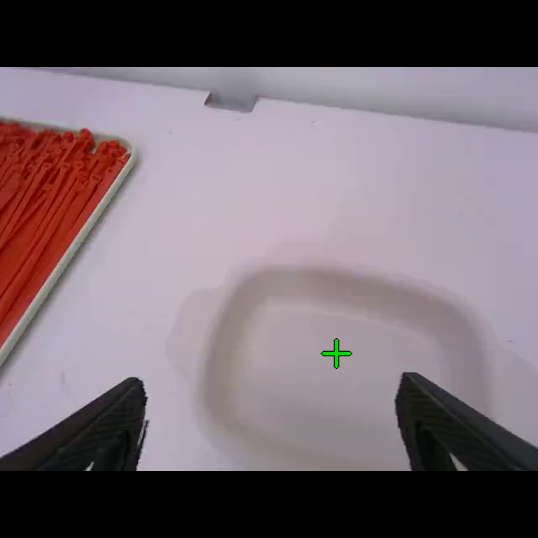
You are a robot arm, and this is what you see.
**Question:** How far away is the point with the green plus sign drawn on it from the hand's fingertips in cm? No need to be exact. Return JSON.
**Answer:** {"value_cm": 17}

